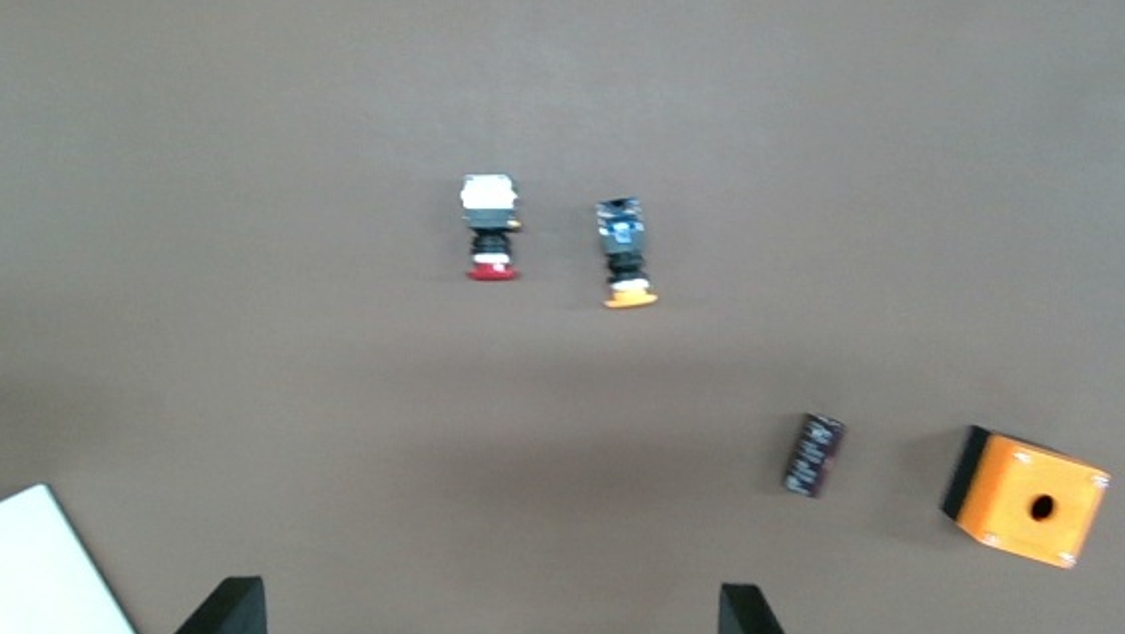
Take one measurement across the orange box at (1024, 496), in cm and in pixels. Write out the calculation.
Real size ~ 7.9 cm
Edge pixels: (1006, 549), (1041, 449)
Size in the image = sqrt((1041 - 1006)**2 + (549 - 449)**2) = 106 px
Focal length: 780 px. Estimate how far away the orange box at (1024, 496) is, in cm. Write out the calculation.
Distance = focal length * real size / size in the image = 780 * 7.9 / 106 = 58.1 cm
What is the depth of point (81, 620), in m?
0.614
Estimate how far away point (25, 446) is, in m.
0.646
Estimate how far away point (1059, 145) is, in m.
0.592
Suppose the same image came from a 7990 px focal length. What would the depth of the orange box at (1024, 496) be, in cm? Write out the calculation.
Distance = focal length * real size / size in the image = 7990 * 7.9 / 106 = 595.5 cm
